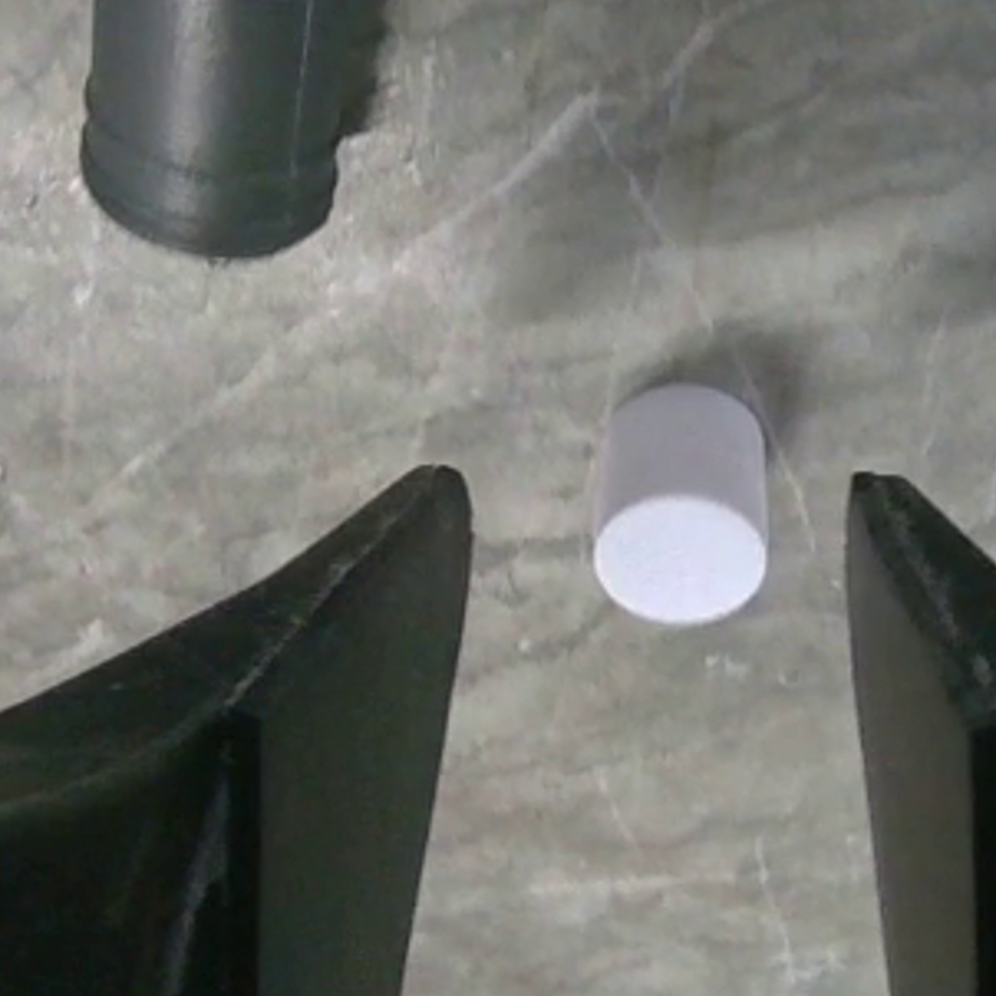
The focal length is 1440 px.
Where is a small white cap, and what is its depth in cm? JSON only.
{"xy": [684, 443], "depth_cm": 16.5}
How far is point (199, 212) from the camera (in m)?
0.135
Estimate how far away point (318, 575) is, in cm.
11.1
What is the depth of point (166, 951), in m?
0.069
